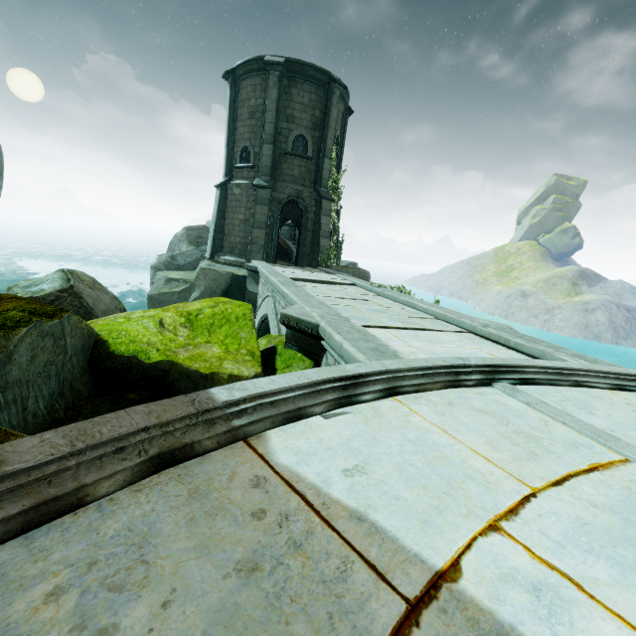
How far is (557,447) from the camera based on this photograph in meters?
2.49

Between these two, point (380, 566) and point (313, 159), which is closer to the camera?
point (380, 566)

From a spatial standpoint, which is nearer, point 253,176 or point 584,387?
point 584,387

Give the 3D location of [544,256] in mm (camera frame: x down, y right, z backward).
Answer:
(-10991, 40657, -57188)

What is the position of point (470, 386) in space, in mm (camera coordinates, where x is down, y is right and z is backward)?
(741, 1660, -3461)

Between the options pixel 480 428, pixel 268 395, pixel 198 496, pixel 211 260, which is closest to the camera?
pixel 198 496

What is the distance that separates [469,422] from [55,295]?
6494 millimetres

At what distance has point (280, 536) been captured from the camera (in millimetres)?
1434

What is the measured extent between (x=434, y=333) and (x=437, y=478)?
4628mm

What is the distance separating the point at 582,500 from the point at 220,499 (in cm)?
213

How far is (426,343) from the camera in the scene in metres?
5.43

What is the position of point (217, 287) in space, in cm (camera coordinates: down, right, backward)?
(-138, -458, -1445)

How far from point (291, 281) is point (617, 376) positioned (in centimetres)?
738

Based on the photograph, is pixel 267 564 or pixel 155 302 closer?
pixel 267 564

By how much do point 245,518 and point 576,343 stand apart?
44236 mm

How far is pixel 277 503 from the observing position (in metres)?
1.61

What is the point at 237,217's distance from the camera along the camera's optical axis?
1748cm

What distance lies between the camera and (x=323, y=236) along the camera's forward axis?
17688 mm

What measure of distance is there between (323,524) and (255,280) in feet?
42.7

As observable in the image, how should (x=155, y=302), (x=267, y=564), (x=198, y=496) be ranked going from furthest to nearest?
1. (x=155, y=302)
2. (x=198, y=496)
3. (x=267, y=564)

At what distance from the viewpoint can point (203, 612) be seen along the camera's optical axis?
1.11m

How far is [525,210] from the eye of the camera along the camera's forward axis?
64.7m

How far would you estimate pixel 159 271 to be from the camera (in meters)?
17.7
